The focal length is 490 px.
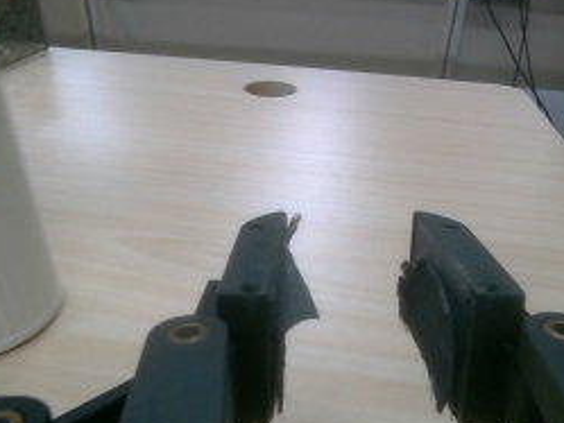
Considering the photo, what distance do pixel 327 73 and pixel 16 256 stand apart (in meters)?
0.41

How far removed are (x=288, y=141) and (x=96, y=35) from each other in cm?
155.3

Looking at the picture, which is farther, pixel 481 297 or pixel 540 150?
pixel 540 150

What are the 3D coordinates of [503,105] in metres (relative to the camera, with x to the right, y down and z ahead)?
(0.214, -0.103, 0.465)

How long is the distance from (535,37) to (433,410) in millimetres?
1607

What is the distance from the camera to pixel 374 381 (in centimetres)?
18.5

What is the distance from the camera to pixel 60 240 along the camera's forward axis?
0.26 metres

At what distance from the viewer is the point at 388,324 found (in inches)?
8.31

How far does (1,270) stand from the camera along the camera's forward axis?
17.6cm

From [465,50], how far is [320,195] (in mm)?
1432

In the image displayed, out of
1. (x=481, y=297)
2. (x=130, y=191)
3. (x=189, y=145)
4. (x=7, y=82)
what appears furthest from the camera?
(x=7, y=82)

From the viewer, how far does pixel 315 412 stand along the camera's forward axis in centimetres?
17.3

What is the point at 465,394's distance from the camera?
0.08 m

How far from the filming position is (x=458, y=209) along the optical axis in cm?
29.7

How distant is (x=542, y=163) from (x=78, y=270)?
1.052 feet

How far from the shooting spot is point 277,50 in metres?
1.63

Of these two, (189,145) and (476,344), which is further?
(189,145)

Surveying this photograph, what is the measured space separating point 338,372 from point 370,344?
0.02 metres

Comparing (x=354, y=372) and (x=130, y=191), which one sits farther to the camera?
(x=130, y=191)

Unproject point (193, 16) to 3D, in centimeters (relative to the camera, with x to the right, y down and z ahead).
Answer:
(-28.3, -63.0, 161.5)

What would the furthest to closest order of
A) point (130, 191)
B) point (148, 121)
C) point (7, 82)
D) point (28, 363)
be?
1. point (7, 82)
2. point (148, 121)
3. point (130, 191)
4. point (28, 363)

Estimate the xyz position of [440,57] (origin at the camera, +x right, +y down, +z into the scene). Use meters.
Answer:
(0.509, -0.493, 1.559)

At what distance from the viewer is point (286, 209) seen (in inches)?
11.35
